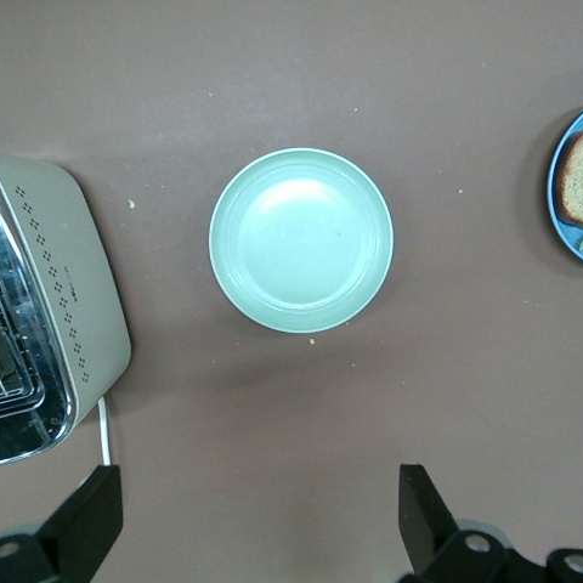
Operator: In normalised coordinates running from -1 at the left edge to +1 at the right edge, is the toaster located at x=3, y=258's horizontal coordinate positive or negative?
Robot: negative
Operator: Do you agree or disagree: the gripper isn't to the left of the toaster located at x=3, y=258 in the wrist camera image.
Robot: agree
